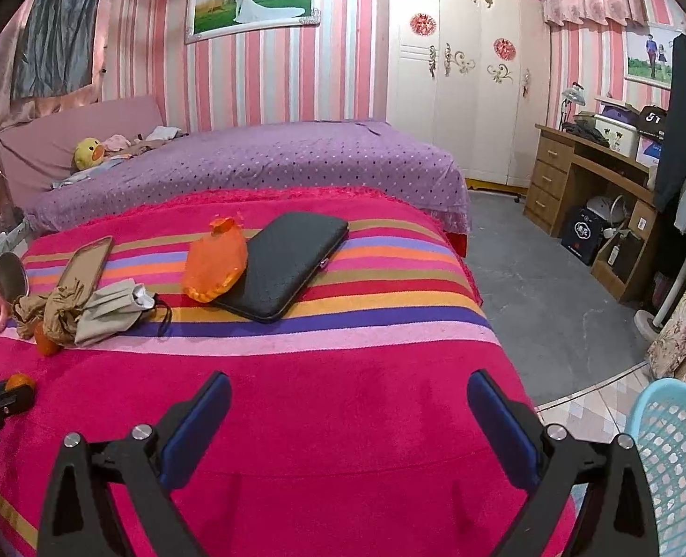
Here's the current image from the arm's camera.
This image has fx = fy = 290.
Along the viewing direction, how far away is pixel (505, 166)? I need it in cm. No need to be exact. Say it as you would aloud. Two hundred eighteen centimetres
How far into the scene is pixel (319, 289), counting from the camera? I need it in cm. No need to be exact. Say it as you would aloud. Twenty-three centimetres
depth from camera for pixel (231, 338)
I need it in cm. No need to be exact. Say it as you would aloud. Nineteen centimetres
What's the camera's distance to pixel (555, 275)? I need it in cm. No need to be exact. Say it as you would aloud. One hundred twenty centimetres
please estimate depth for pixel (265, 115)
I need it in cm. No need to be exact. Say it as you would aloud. Two hundred forty centimetres
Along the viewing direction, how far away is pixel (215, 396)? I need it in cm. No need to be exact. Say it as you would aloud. Nine centimetres
